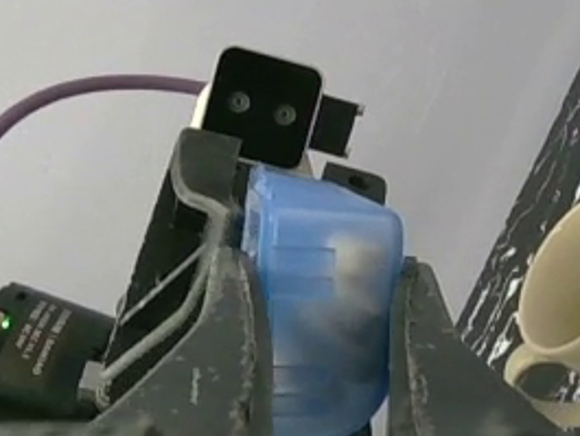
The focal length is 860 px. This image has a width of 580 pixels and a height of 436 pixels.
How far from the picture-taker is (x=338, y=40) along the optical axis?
2.779ft

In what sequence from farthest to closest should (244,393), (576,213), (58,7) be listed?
(58,7) → (576,213) → (244,393)

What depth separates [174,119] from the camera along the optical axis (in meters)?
0.824

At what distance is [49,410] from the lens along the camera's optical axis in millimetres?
309

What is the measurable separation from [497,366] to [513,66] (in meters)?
0.335

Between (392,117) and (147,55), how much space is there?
24.8 centimetres

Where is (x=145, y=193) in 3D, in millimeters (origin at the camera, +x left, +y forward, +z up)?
(135, 820, 23)

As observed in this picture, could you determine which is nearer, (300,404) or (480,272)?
(300,404)

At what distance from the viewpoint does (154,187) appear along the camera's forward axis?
822 millimetres

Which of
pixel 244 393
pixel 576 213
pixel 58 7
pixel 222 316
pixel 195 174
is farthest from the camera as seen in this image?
pixel 58 7

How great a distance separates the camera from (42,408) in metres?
0.310

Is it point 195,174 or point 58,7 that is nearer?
point 195,174

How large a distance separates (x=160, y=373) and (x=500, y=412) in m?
0.037

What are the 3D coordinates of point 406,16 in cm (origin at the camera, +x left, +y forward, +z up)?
(-11.9, 86.4, 20.6)

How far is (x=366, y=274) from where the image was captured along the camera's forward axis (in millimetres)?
129

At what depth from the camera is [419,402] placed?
0.290 ft

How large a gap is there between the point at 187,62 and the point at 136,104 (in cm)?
6.2

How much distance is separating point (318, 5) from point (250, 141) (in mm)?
555

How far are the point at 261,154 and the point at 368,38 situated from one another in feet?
1.840

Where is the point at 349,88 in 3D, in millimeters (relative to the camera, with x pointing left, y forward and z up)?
(-60, 853, 130)

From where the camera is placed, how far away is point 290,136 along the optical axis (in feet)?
1.070

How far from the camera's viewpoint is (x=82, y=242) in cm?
81.0

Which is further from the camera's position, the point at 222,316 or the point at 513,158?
the point at 513,158
